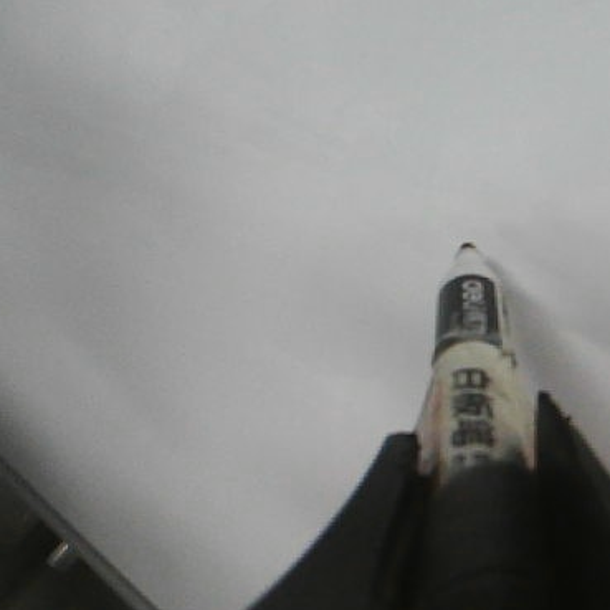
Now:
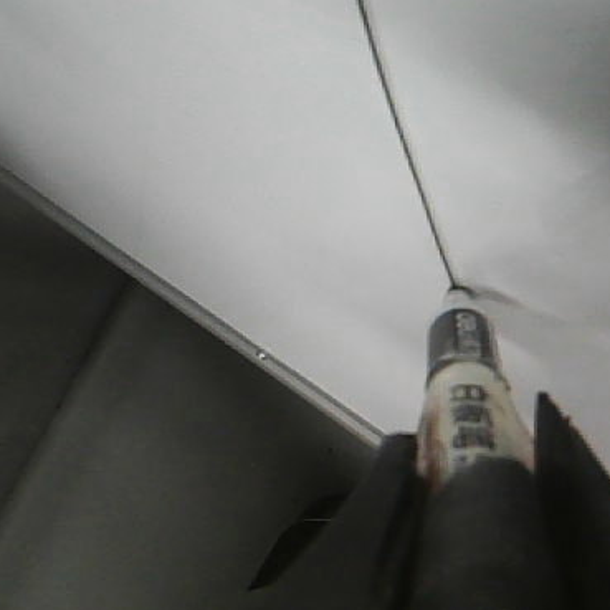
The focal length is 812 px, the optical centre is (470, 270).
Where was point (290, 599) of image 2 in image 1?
on the gripper
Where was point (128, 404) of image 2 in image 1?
out of view
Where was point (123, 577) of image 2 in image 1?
out of view
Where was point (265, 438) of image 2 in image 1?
out of view
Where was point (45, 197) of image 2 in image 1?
[64, 511]
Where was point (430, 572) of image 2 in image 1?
on the gripper
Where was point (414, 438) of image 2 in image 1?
on the gripper
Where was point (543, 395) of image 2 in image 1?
on the gripper
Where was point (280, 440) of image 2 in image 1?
out of view
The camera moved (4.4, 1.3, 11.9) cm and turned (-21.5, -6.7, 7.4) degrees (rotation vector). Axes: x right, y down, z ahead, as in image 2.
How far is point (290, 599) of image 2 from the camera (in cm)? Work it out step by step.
In image 1: it moves with the camera, so can't triangulate
Depth ≈ 7.3 cm
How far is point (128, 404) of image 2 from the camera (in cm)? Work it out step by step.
In image 1: out of view, so can't triangulate
Depth ≈ 126.5 cm
